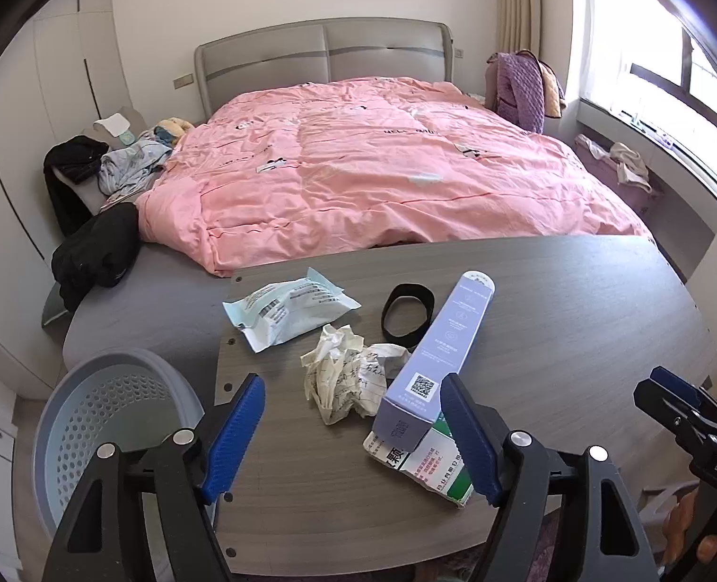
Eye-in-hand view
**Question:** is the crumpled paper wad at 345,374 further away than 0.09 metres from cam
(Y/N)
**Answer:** Y.

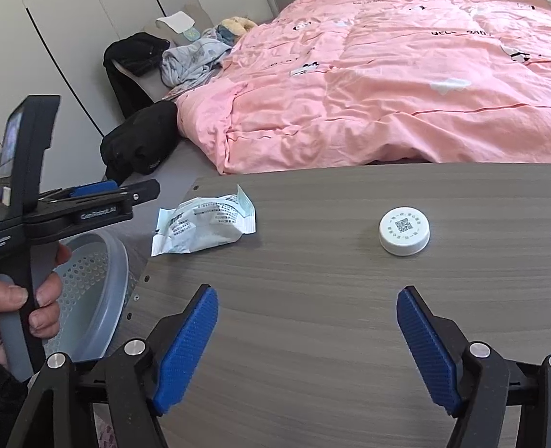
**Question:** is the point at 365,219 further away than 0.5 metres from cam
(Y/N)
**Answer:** N.

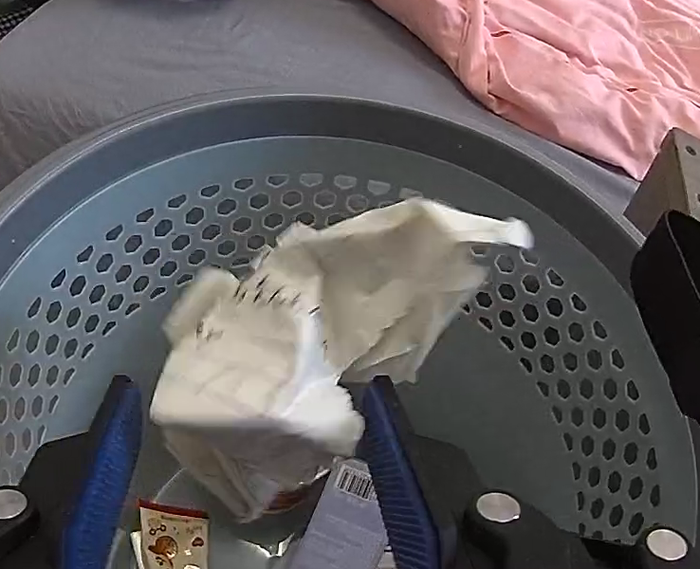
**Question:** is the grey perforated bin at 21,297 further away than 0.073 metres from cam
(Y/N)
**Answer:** Y.

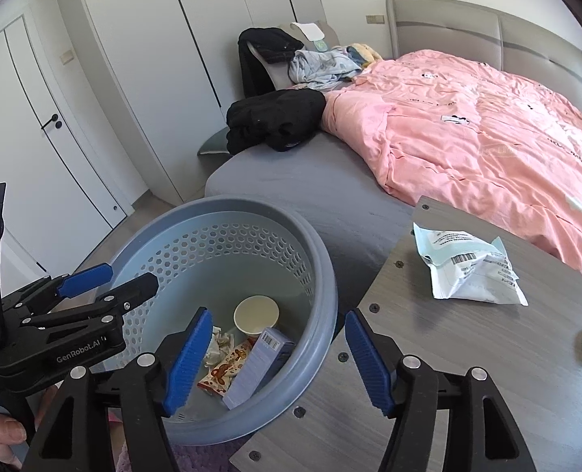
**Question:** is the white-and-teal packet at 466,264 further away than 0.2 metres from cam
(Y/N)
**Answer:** N.

